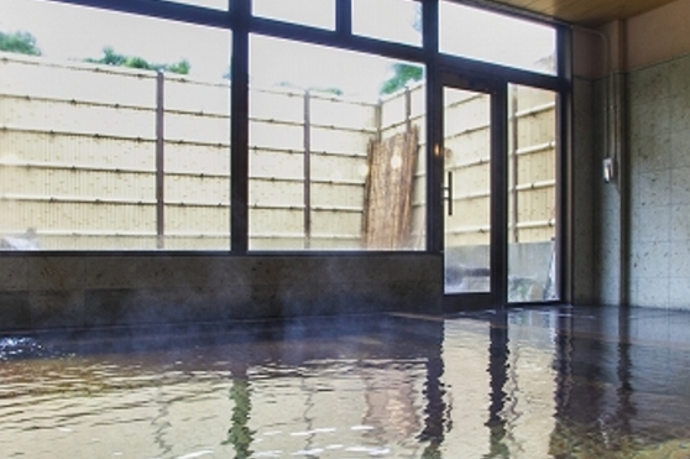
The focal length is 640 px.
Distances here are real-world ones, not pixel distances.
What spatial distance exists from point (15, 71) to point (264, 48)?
1.69 metres

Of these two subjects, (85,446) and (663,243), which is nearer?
(85,446)

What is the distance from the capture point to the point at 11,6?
4.11m

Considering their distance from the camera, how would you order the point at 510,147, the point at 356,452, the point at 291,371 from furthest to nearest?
the point at 510,147
the point at 291,371
the point at 356,452

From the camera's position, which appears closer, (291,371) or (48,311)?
(291,371)

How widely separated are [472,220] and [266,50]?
2346 millimetres

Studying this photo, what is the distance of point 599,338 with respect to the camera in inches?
131

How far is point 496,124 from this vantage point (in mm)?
5890

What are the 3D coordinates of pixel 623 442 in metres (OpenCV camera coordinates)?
(0.60, 0.46, 1.36)

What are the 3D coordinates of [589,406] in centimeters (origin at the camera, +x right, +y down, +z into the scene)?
(66, 48, 172)

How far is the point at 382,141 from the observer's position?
18.9ft

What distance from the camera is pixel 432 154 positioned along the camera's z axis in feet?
17.9

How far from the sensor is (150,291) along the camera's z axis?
4298mm

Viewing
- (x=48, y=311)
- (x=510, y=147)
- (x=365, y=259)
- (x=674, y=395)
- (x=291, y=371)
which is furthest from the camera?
(x=510, y=147)

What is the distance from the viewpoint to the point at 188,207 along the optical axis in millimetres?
4620

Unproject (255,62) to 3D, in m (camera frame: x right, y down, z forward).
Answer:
(-0.66, -1.22, 4.85)

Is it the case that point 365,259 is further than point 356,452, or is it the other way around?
point 365,259

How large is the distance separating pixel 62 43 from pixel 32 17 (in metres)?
0.22

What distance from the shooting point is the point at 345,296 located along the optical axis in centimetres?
500

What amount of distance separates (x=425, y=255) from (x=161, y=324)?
226cm

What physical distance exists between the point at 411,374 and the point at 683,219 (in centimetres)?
439

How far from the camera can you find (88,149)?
4.44 m

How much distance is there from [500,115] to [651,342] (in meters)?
3.18
